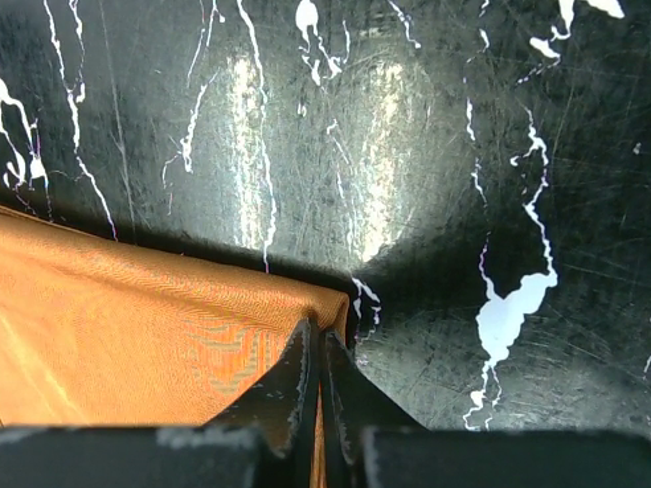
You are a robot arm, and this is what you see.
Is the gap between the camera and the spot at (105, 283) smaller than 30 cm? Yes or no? yes
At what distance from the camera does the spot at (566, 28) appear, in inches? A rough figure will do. about 4 in
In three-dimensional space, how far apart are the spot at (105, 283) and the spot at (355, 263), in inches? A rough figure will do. about 4 in
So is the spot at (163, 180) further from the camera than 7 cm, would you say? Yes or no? yes
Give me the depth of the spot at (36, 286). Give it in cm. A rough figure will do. about 22 cm
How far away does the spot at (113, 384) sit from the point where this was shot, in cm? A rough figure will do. about 22 cm
